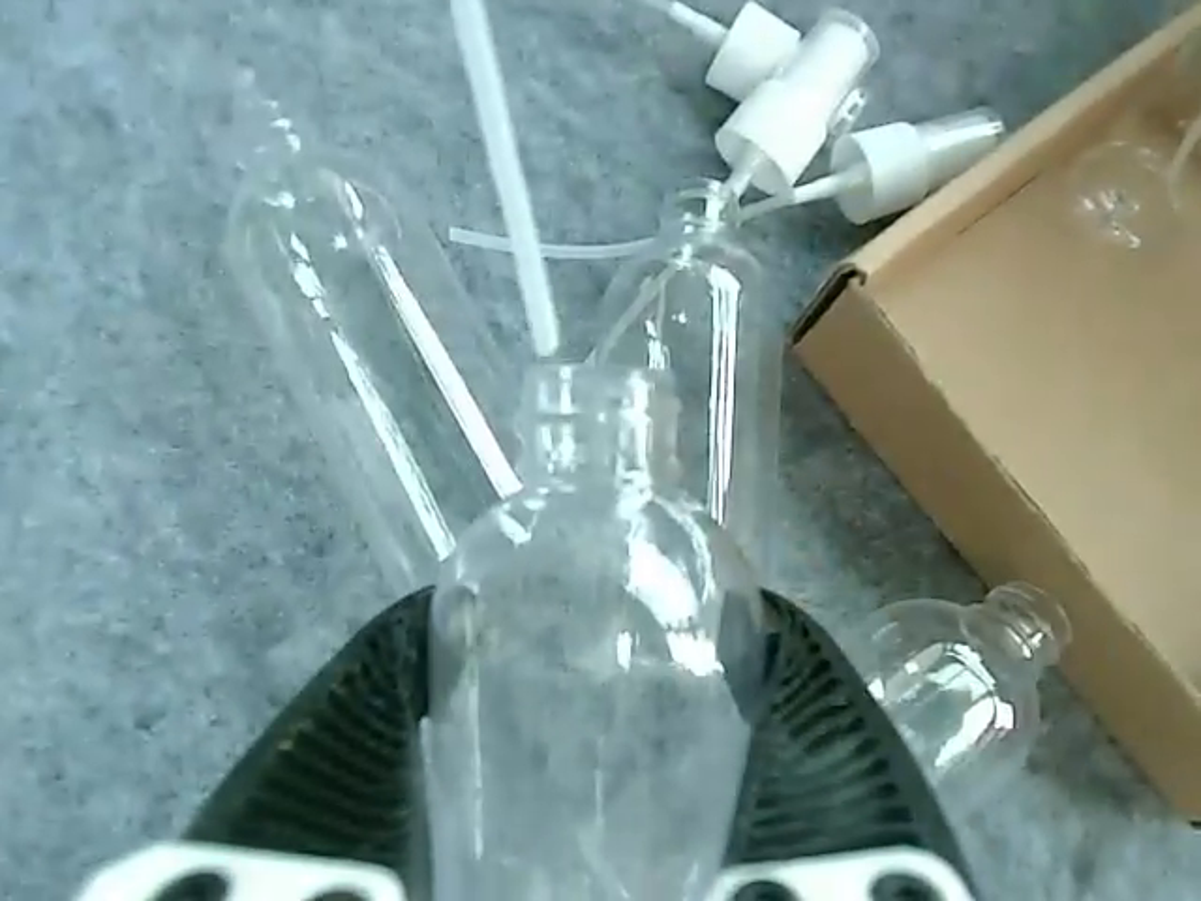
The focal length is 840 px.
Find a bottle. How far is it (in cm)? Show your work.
Location: (597, 627)
Edges: (429, 627), (767, 643)
Span in the image = √((767 − 429)² + (643 − 627)²) = 338 px
Physical span ≈ 4.5 cm
Distance from the camera = focal length × physical span / span in the image = 840 × 4.5 / 338 = 11.2 cm
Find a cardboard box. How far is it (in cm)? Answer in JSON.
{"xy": [1010, 357], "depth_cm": 22.5}
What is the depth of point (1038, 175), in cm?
23.8
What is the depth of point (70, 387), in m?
0.18
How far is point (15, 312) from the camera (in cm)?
18.8
